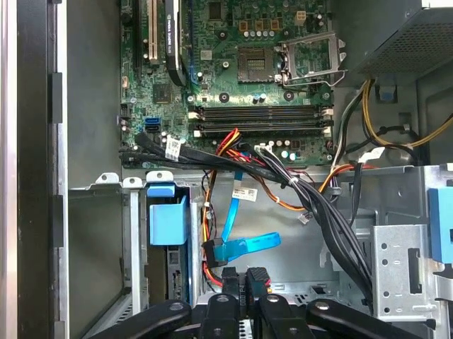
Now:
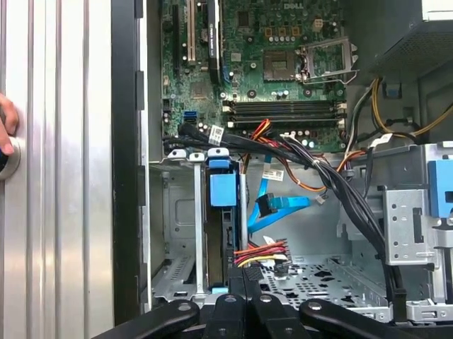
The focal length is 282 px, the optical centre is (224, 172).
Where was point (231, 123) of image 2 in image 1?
[198, 133]
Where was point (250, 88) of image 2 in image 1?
[222, 91]
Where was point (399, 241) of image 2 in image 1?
[390, 290]
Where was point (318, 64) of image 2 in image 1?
[301, 63]
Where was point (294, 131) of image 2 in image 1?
[273, 141]
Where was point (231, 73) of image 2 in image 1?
[200, 74]
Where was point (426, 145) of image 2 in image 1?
[425, 167]
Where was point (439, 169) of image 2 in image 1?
[442, 200]
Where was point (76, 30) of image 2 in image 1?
hidden
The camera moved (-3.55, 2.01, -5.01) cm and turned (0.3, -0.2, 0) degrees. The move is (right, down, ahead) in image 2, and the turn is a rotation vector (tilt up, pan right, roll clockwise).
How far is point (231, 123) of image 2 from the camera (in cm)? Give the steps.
In image 1: (198, 133)
Lens distortion: small
Without the rotation = (198, 133) rotated by (-0.3, 0.2, 0) degrees = (199, 135)
Parallax in x = 199 - 231 = -32 px
Pixels from centre = 199 - 224 = -25 px
Depth = (focal length * move right - pixels from centre * move ahead) / parallax = (282 * (-3.55) - (-25) * (-5.01)) / (-32) = (-1001.1 - 125.25) / (-32) = -1126.35 / (-32) = 35.2 cm
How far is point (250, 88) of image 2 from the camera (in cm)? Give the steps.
In image 1: (222, 91)
Lens distortion: small
Without the rotation = (222, 91) rotated by (-0.3, 0.2, 0) degrees = (223, 93)
Parallax in x = 223 - 250 = -27 px
Pixels from centre = 223 - 224 = -1 px
Depth = (focal length * move right - pixels from centre * move ahead) / parallax = (282 * (-3.55) - (-1) * (-5.01)) / (-27) = (-1001.1 - 5.01) / (-27) = -1006.11 / (-27) = 37.3 cm
